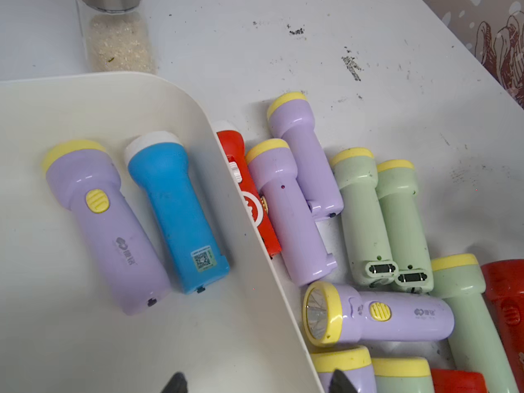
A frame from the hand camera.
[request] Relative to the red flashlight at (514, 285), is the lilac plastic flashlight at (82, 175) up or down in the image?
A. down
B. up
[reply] B
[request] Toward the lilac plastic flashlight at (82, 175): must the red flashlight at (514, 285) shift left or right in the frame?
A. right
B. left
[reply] B
